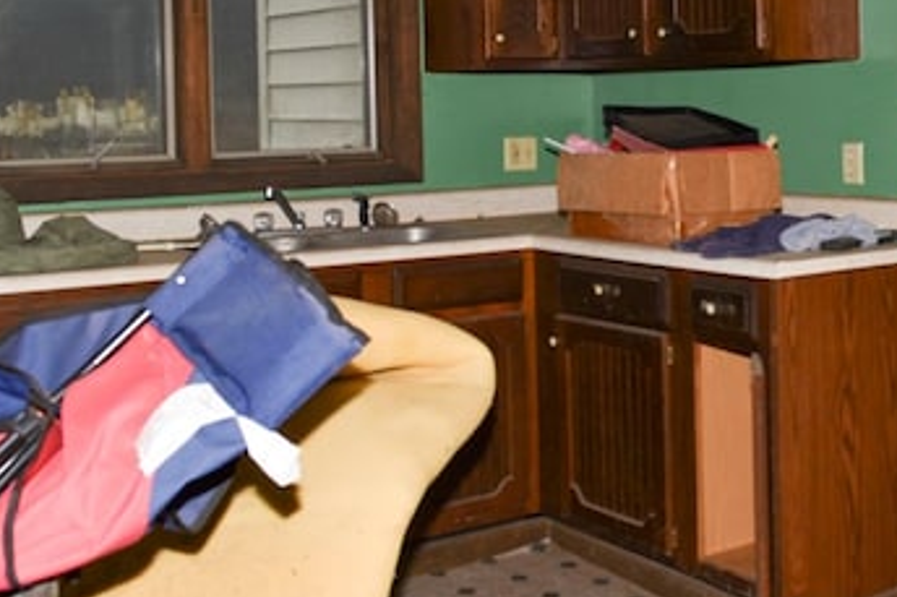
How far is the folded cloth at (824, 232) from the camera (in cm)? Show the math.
Opposite edges: (778, 236), (879, 228)
Real size ≈ 24.9 cm
Apparent size = √((879 − 778)² + (236 − 228)²) = 101 px
Focal length ≈ 1430 px
Distance = focal length × real size ÷ apparent size = 1430 × 24.9 ÷ 101 = 352.5 cm
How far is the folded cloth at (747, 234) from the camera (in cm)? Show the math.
Opposite edges: (681, 250), (801, 217)
Real size ≈ 30.7 cm
Apparent size = √((801 − 681)² + (250 − 217)²) = 124 px
Distance = focal length × real size ÷ apparent size = 1430 × 30.7 ÷ 124 = 354.0 cm
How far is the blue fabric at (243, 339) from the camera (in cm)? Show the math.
Opposite edges: (188, 258), (320, 390)
Real size ≈ 16.9 cm
Apparent size = √((320 − 188)² + (390 − 258)²) = 187 px
Distance = focal length × real size ÷ apparent size = 1430 × 16.9 ÷ 187 = 129.2 cm
